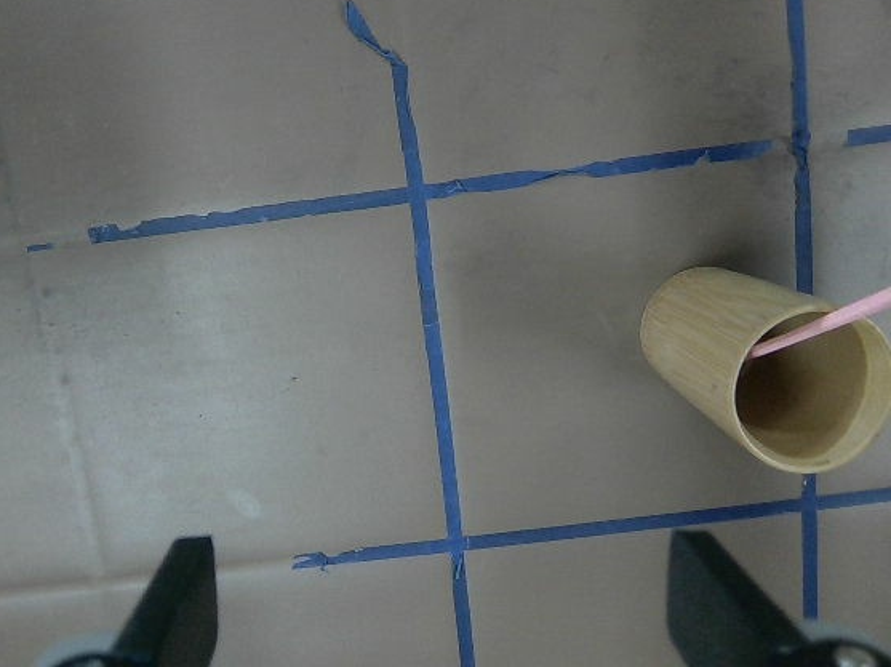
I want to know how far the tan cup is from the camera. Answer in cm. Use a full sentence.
The camera sees the tan cup at a depth of 39.9 cm.

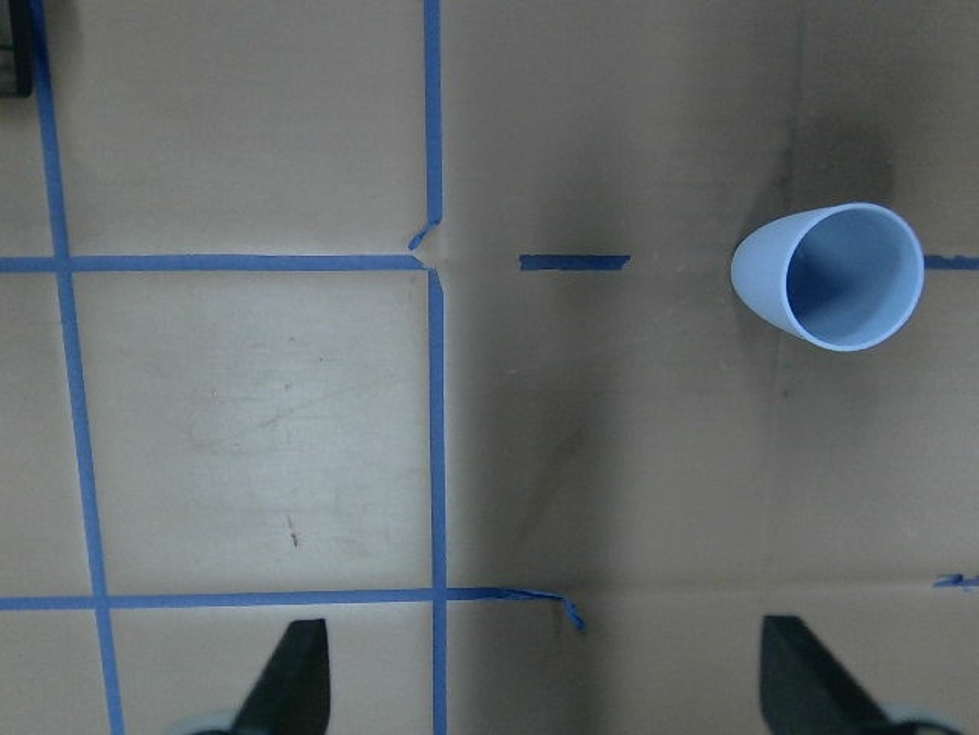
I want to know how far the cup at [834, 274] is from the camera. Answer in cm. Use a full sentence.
The camera sees the cup at [834, 274] at a depth of 45.2 cm.

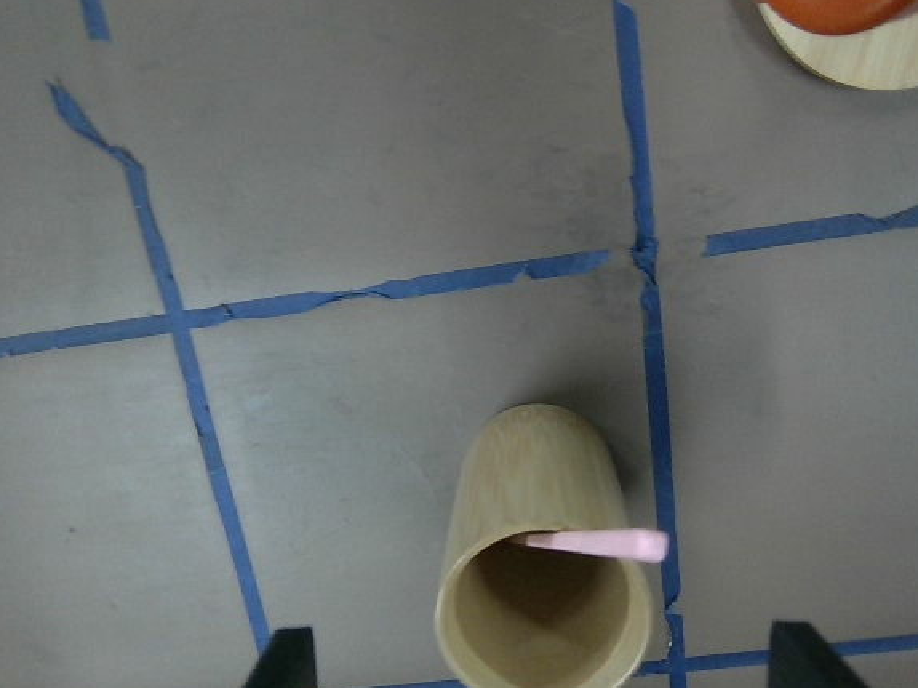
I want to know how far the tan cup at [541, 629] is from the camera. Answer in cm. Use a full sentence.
The camera sees the tan cup at a depth of 32.8 cm.

